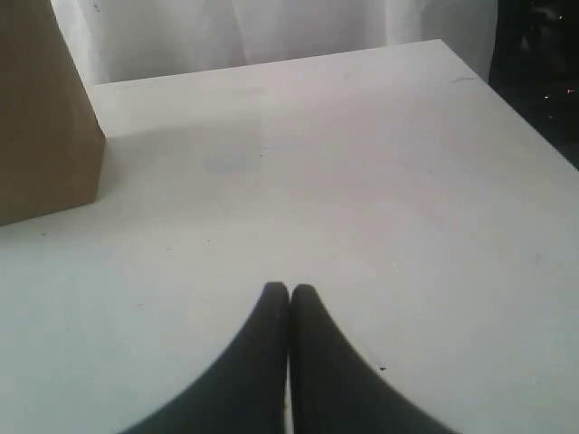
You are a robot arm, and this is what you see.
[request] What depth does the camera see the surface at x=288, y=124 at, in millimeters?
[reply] 523 mm.
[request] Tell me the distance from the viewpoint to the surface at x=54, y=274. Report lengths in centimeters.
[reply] 36.3 cm.
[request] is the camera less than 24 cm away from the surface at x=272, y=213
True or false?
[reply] False.
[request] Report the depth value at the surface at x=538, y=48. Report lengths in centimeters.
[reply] 180.6 cm.
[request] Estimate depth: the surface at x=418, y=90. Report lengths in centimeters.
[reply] 55.2 cm.
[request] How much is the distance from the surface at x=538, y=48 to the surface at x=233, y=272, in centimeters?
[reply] 189.7 cm.
